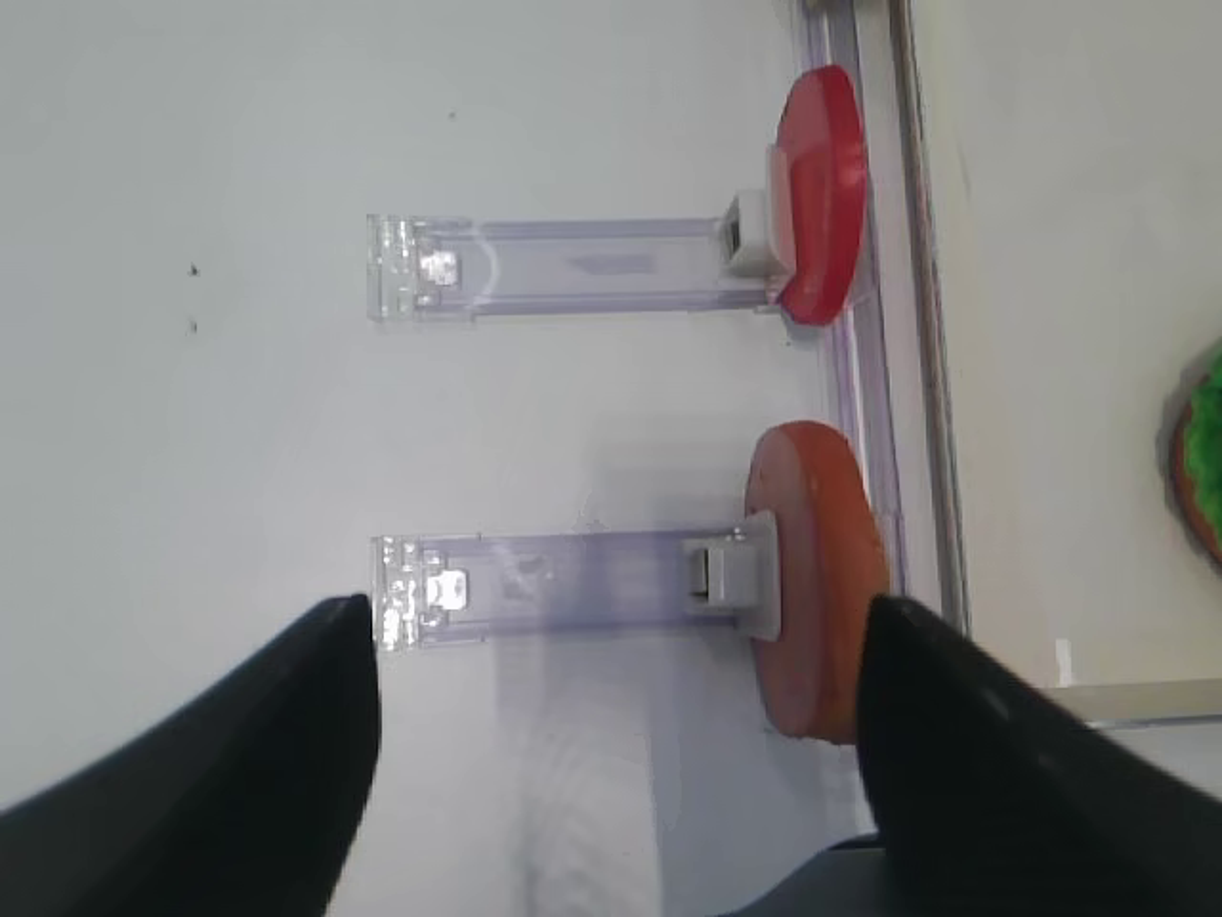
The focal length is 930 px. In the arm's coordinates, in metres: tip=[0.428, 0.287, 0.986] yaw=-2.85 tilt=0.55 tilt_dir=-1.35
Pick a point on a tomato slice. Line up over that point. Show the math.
Tomato slice: at (827, 186)
Where the gripper would land: (586, 602)
Offset right in the picture ~ 0.071 m
Offset up in the picture ~ 0.123 m
Picture right, in the arm's axes = (cos(yaw), sin(yaw)) = (cos(-2.85), sin(-2.85)) = (-0.958, -0.287)
Picture up, in the arm's axes = (-sin(yaw), cos(yaw)) = (0.287, -0.958)
Move = offset right * picture right + offset up * picture up = 0.071 * (-0.958, -0.287) + 0.123 * (0.287, -0.958) = (-0.033, -0.138) m
Goal = tip + move = (0.428, 0.287) + (-0.033, -0.138) = (0.395, 0.149) m
Length of the move = sqrt((-0.033)**2 + (-0.138)**2) = 0.142 m
Lined up already (within 0.02 m)? 0.142 >= 0.02, so no
